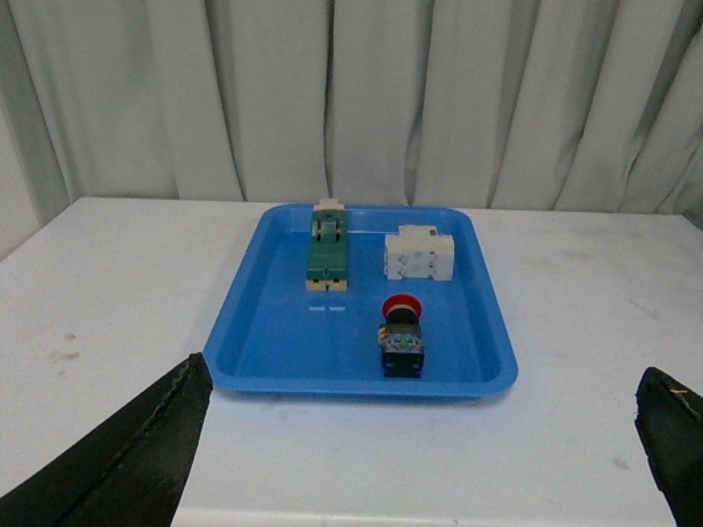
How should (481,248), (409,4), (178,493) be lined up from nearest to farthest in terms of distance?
(178,493), (409,4), (481,248)

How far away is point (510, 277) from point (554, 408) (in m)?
0.198

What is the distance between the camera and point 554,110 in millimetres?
652

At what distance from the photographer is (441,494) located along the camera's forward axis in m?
0.374

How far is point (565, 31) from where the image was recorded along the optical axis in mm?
599

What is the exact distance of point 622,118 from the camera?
25.27 inches

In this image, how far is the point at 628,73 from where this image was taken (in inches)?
23.94

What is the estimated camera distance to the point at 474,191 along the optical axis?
72.9 cm

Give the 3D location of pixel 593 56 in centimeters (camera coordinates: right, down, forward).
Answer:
(29.6, -25.3, 62.6)

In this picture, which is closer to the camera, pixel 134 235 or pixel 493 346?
pixel 493 346

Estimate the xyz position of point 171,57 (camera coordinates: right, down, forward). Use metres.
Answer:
(-0.214, -0.245, 0.628)

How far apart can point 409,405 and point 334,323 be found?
0.410 ft

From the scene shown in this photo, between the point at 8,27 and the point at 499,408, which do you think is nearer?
the point at 499,408

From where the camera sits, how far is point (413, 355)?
451 mm

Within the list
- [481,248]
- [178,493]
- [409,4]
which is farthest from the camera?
[481,248]

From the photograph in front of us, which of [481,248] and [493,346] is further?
[481,248]

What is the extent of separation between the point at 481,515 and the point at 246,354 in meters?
0.246

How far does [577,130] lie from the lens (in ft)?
2.214

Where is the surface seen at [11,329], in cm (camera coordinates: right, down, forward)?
(-33.8, 6.5, 53.2)

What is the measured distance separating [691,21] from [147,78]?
662mm

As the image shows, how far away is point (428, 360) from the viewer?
0.487m

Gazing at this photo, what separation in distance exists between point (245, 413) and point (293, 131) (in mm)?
383

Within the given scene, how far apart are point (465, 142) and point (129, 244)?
447 millimetres
